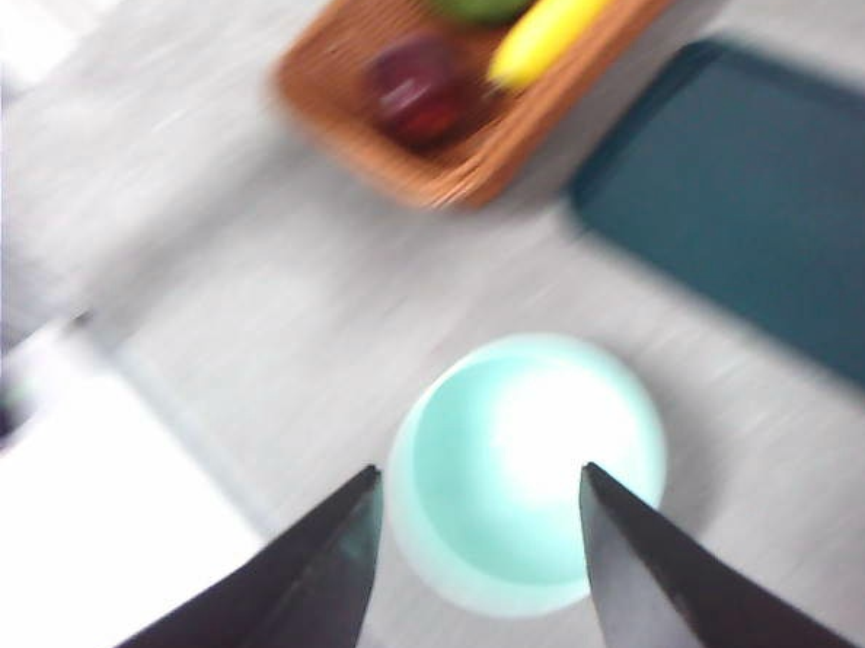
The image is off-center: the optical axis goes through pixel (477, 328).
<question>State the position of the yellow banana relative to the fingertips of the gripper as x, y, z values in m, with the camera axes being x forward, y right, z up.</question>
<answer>0.269, 0.053, 0.222</answer>
